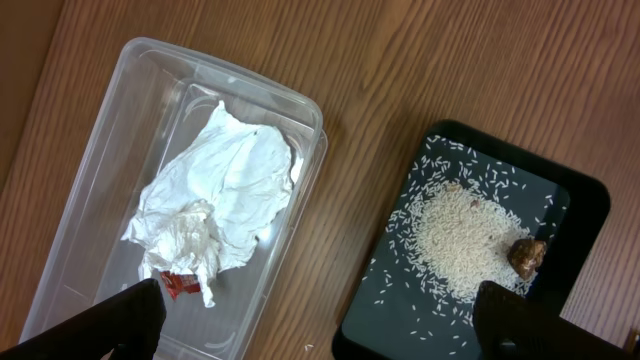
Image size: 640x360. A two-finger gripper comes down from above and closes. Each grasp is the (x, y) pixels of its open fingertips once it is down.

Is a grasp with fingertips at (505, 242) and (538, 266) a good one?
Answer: Yes

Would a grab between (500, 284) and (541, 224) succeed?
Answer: Yes

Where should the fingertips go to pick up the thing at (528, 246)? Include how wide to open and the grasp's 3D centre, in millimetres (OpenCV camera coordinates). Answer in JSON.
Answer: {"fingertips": [[502, 242], [539, 269]], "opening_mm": 47, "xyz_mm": [217, 82, 343]}

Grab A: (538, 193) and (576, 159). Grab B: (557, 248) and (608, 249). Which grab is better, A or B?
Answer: A

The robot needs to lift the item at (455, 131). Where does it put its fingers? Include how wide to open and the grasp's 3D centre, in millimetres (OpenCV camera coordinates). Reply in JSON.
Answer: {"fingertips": [[505, 209], [542, 148]], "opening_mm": 74, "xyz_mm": [219, 0, 341]}

